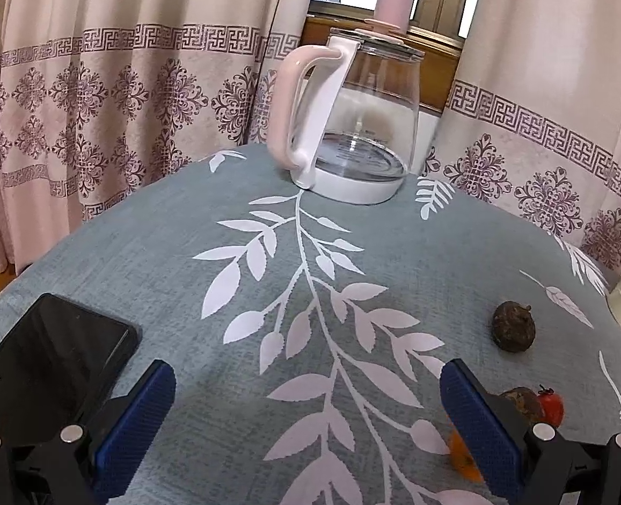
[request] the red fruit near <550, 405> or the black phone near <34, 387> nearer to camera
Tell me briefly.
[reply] The black phone sits closer.
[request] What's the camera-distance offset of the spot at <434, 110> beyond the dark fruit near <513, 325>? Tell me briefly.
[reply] The spot at <434, 110> is 28.9 cm farther back.
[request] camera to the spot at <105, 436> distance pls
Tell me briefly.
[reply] About 6.1 cm.
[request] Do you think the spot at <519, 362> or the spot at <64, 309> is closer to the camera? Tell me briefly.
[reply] It looks like the spot at <64, 309> is nearer.
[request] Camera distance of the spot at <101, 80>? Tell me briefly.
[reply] It's about 51.2 cm away.
